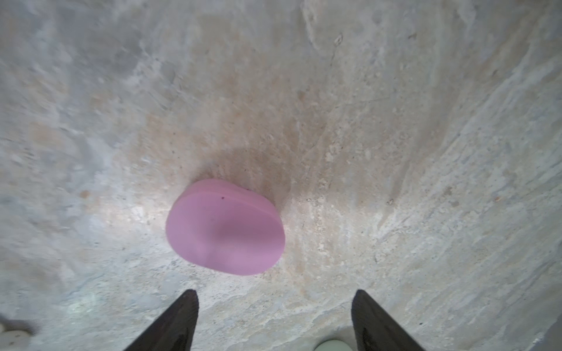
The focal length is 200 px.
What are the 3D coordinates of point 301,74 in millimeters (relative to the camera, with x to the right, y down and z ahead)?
(15, -53, 97)

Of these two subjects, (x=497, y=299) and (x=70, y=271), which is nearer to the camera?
(x=70, y=271)

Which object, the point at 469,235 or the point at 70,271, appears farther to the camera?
the point at 469,235

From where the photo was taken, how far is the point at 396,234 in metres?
0.14

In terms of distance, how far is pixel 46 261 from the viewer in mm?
116

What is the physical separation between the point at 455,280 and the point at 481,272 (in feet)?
0.08

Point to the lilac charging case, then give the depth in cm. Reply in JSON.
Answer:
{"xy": [224, 227], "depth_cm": 9.4}

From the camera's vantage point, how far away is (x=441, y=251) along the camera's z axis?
0.15m

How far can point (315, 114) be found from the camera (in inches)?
4.12

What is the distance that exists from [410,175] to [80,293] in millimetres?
224

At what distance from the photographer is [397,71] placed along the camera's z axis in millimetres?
102

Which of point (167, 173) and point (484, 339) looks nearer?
point (167, 173)

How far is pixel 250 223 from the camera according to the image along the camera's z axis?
0.314 feet

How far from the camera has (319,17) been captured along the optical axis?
0.293 ft

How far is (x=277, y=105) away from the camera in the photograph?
0.330 feet

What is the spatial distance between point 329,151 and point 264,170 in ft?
0.13

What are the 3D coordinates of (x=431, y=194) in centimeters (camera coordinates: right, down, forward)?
(10.9, 0.3, 13.3)

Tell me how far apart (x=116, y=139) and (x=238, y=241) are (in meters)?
0.08
